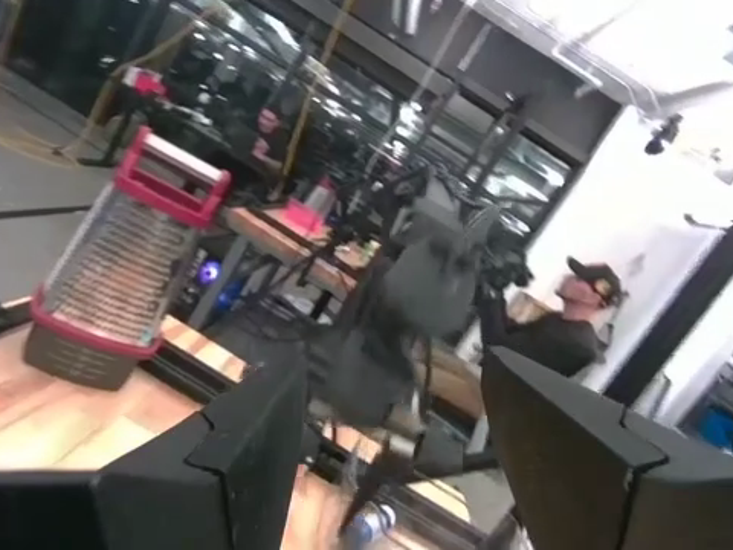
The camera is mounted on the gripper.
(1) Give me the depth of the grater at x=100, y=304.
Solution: Its depth is about 22.7 inches.
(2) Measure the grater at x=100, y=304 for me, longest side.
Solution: 12.1 inches, roughly.
